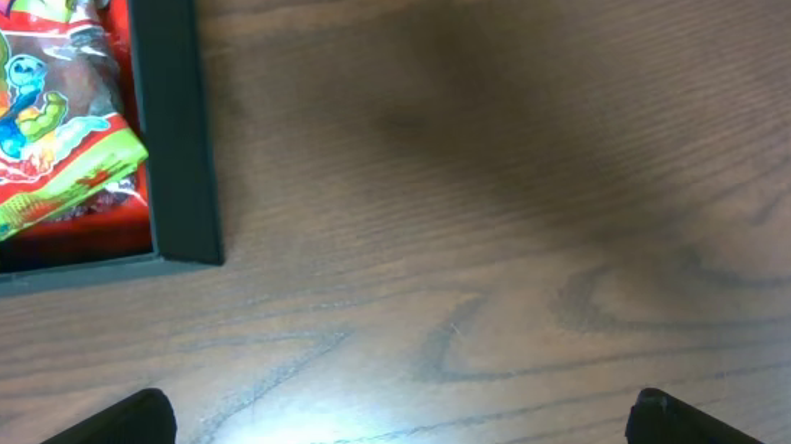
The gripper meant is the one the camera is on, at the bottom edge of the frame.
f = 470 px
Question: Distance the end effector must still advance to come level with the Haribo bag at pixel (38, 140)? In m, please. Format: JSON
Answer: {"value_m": 0.115}

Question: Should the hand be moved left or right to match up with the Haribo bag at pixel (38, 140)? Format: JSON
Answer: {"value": "left"}

